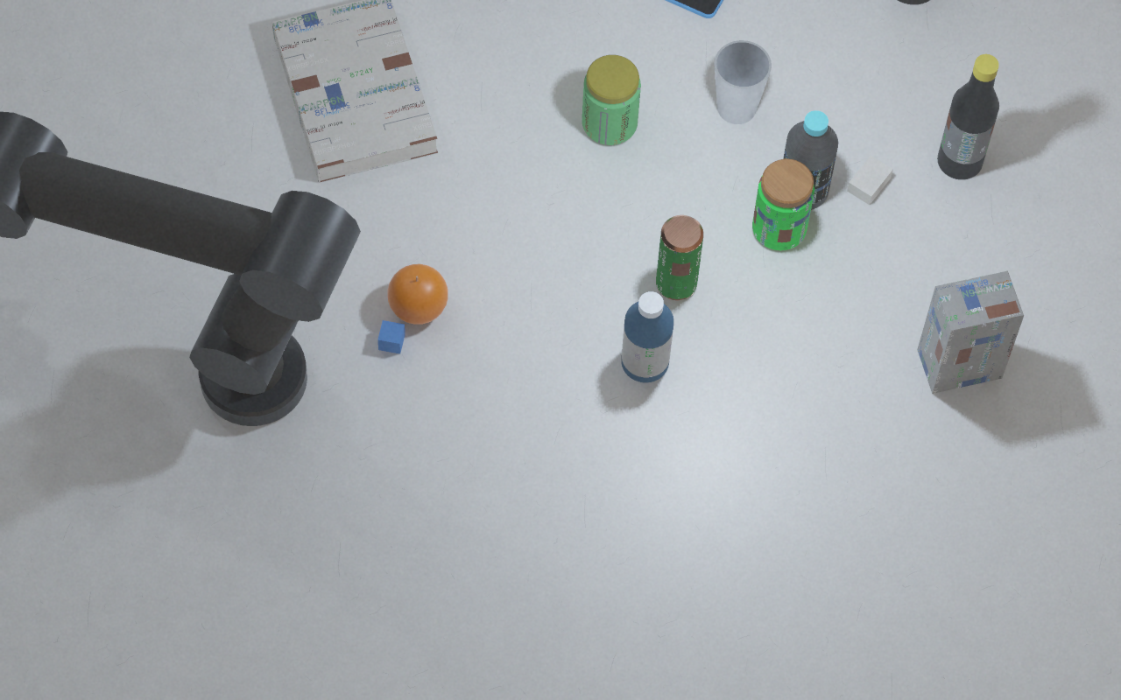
- Report the depth value at point (517,272).
A: 0.8 metres B: 2.2 metres C: 3.7 metres D: 1.3 metres
- C
- Report the depth value at the book at (354,88).
A: 2.1 metres B: 1.2 metres C: 6.8 metres D: 3.8 metres
- D
- Report the depth value at the box at (969,332).
A: 16.7 metres B: 1.6 metres C: 3.5 metres D: 7.6 metres
- C
- Report the depth value at point (338,197).
A: 1.8 metres B: 8.0 metres C: 17.0 metres D: 3.8 metres
- D
- Report the depth value at point (828,46).
A: 7.5 metres B: 2.0 metres C: 3.9 metres
- C
- Report the depth value at the jar at (783,205).
A: 3.6 metres B: 2.4 metres
- A
- How far back from the lens is point (191,650)?
A: 3.5 metres B: 5.2 metres C: 7.9 metres D: 2.3 metres
- A
- Estimate depth: point (316,56).
A: 2.1 metres B: 3.8 metres C: 6.8 metres
- B
